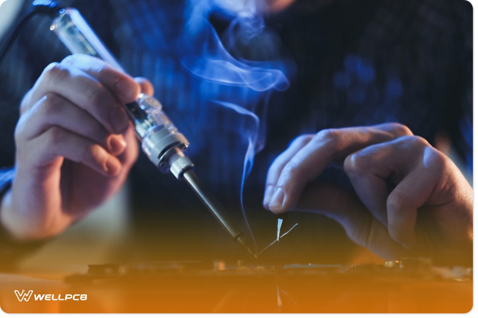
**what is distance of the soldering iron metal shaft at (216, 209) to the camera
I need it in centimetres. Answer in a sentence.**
From where the picture was taken, the soldering iron metal shaft at (216, 209) is about 34 cm away.

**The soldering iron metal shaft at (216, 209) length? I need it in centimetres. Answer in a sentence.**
From one end to the other, the soldering iron metal shaft at (216, 209) is roughly 7 cm.

